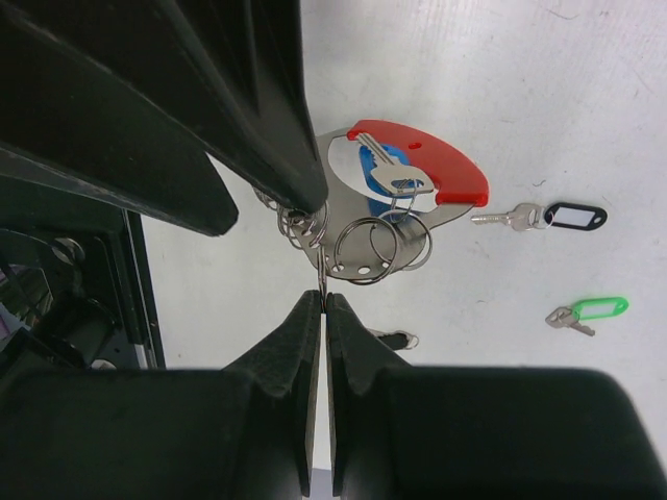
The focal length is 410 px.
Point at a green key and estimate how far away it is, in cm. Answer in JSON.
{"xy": [594, 307], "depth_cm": 37.0}
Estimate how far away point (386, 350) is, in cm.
9.0
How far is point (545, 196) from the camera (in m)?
0.318
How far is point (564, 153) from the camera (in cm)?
29.8
